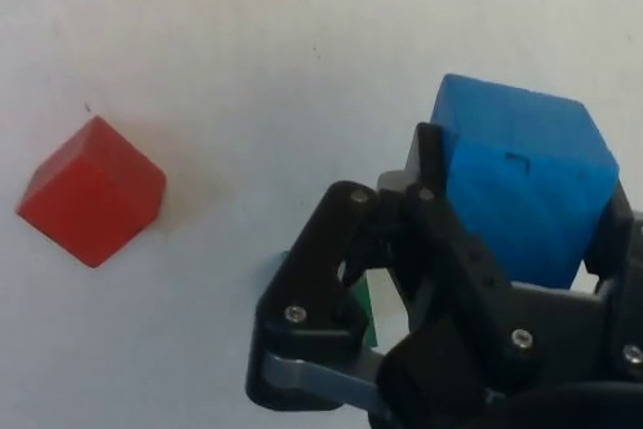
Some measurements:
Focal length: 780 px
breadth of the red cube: 6 centimetres.
